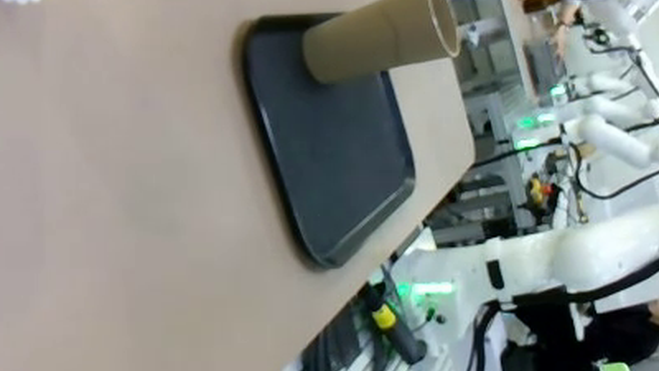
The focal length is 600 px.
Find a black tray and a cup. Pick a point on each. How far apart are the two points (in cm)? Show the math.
Black tray: at (335, 139), depth ≈ 68.5 cm
Cup: at (407, 27), depth ≈ 59.3 cm
Difference across the image ≈ 13.5 cm
Depth difference = 68.5 − 59.3 = 9.2 cm
Total distance = √(difference across the image² + depth difference²) = √(13.5² + 9.2²) = 16.3 cm
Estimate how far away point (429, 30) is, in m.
0.588
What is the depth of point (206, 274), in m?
0.444
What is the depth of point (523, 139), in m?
2.729
